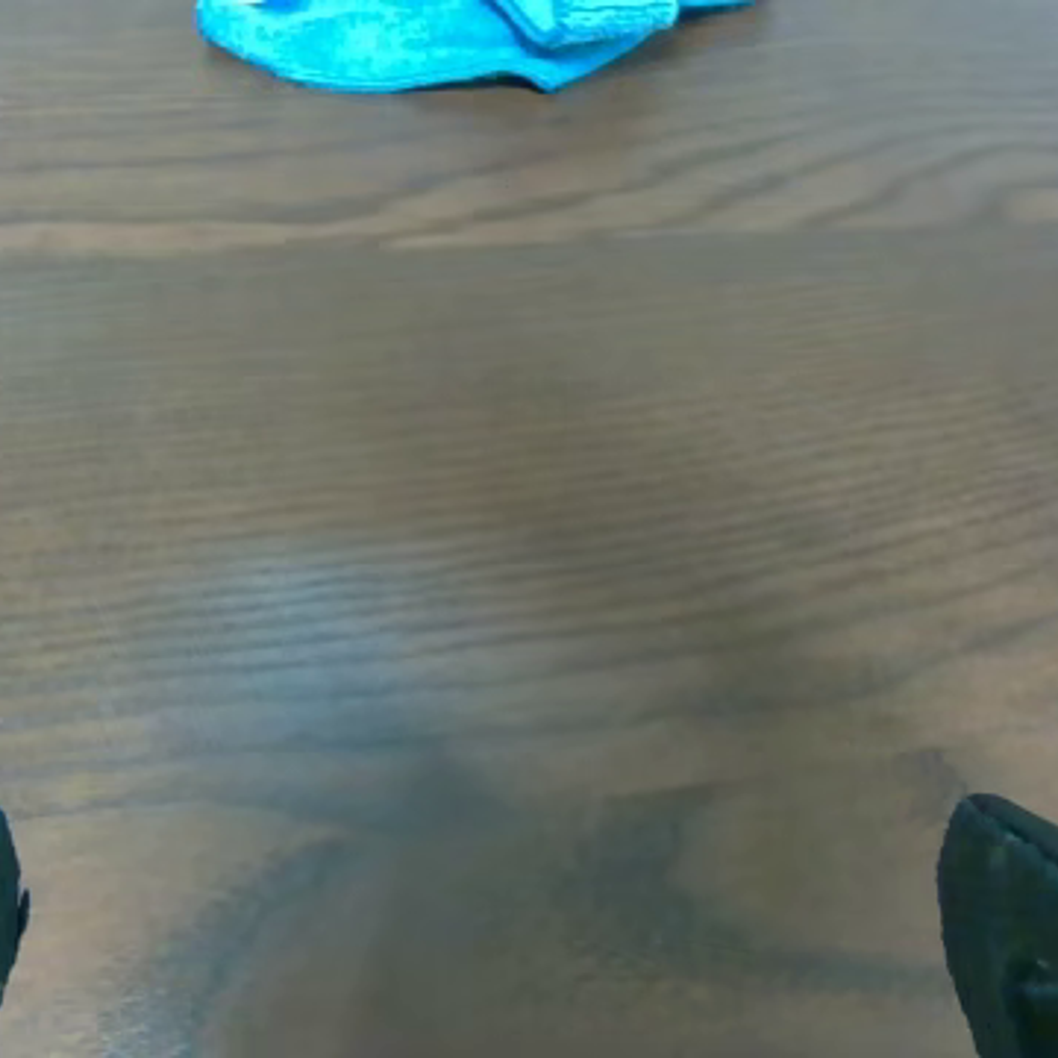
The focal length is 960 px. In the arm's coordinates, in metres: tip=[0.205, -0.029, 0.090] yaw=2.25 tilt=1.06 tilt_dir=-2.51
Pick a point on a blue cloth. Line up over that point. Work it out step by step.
Blue cloth: pixel (365, 60)
Going straight down, the gripper lands at: (424, 1031)
Error right in the image ~ -0.030 m
Error up in the image ~ 0.306 m
Image right, in the arm's axes = (cos(yaw), sin(yaw)) = (cos(2.25), sin(2.25)) = (-0.628, 0.778)
Image up, in the arm's axes = (-sin(yaw), cos(yaw)) = (-0.778, -0.628)
Move = error right * image right + error up * image up = -0.030 * (-0.628, 0.778) + 0.306 * (-0.778, -0.628) = (-0.219, -0.216) m
New position = tip + move = (0.205, -0.029) + (-0.219, -0.216) = (-0.014, -0.245) m
Length of the move = sqrt((-0.219)**2 + (-0.216)**2) = 0.308 m
Lined up before moving (within 0.02 m)? 0.308 >= 0.02, so no
